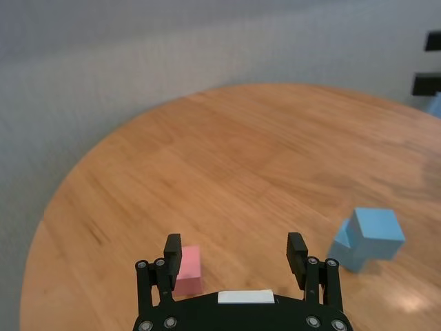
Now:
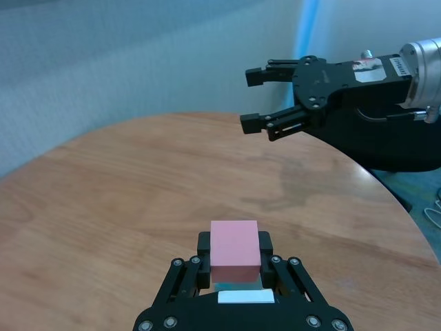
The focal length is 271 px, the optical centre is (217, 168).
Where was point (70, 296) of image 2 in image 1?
[194, 208]
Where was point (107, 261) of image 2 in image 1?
[228, 191]
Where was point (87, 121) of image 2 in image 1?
[227, 76]
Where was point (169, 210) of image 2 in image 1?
[292, 167]
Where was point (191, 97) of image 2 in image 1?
[324, 77]
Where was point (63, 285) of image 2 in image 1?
[189, 198]
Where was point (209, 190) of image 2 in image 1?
[335, 161]
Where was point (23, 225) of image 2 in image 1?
[165, 145]
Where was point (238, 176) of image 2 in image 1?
[370, 155]
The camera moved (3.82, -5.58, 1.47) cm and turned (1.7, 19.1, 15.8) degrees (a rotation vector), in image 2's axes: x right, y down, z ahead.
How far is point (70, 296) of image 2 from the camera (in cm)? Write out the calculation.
In image 1: (194, 208)
Lens distortion: small
With the camera's turn undone = (194, 208) rotated by (-1.7, -19.1, -15.8) degrees = (112, 238)
Disparity in y = 238 − 296 = -58 px
Pixels from centre = 238 − 168 = 70 px
Depth = (focal length × move down − pixels from centre × move ahead) / disparity = (271 × (-5.58) − 70 × 1.47) / (-58) = (-1512.18 − 102.9) / (-58) = -1615.08 / (-58) = 27.8 cm
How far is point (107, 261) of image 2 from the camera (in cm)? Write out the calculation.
In image 1: (228, 191)
Lens distortion: small
With the camera's turn undone = (228, 191) rotated by (-1.7, -19.1, -15.8) degrees = (144, 209)
Disparity in y = 209 − 261 = -52 px
Pixels from centre = 209 − 168 = 41 px
Depth = (focal length × move down − pixels from centre × move ahead) / disparity = (271 × (-5.58) − 41 × 1.47) / (-52) = (-1512.18 − 60.27) / (-52) = -1572.45 / (-52) = 30.2 cm
